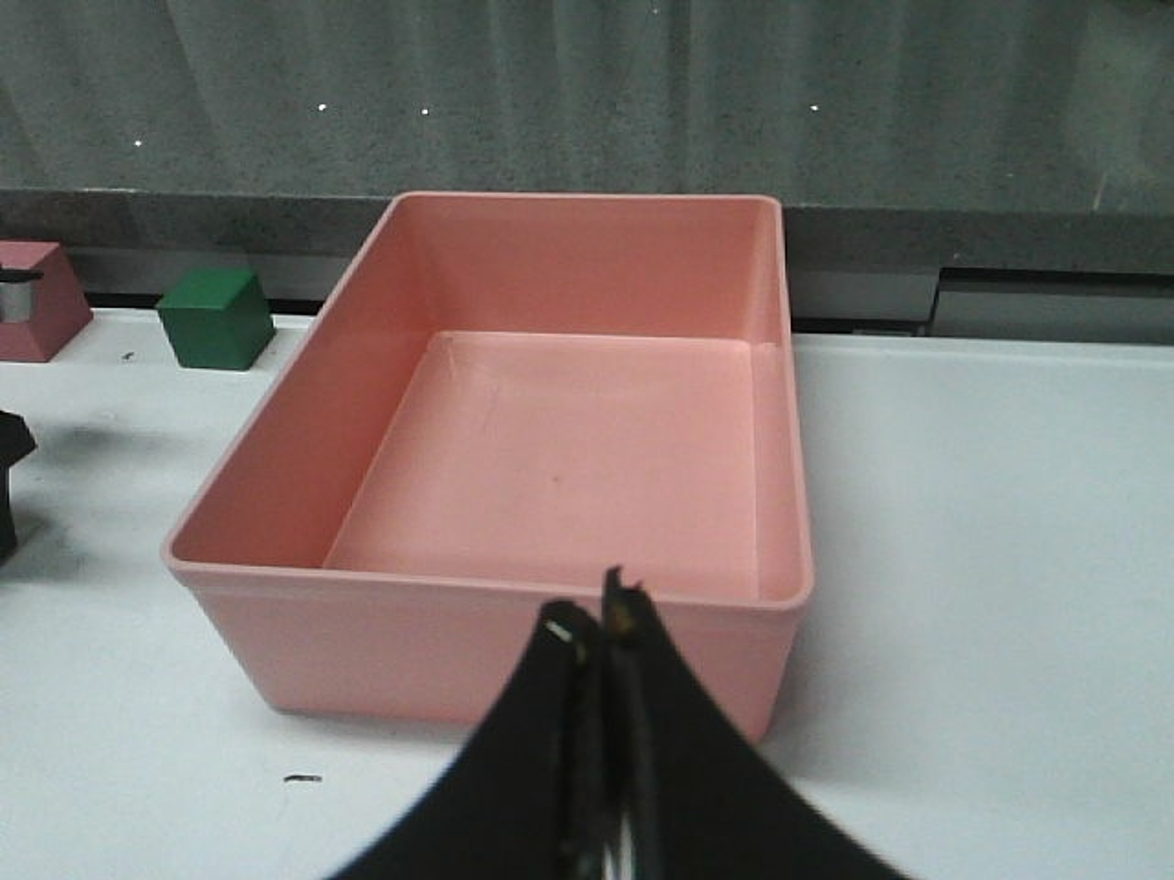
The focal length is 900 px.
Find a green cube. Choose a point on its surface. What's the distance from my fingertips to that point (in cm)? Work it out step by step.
Where the fingertips would meet: pixel (604, 666), depth ≈ 11.7 cm
Green cube: pixel (213, 312), depth ≈ 58.0 cm
Ahead = object depth − fingertip depth = 58.0 − 11.7 = 46.3 cm
Right of the fingertips ≈ -23.8 cm
Down from the fingertips ≈ -10.0 cm
Straight-line distance = √(ahead² + right² + down²) = √(46.3² + (-23.8)² + (-10.0)²) = 53.0 cm
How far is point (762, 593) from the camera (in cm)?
41.9
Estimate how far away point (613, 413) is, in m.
0.551
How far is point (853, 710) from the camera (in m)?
0.390
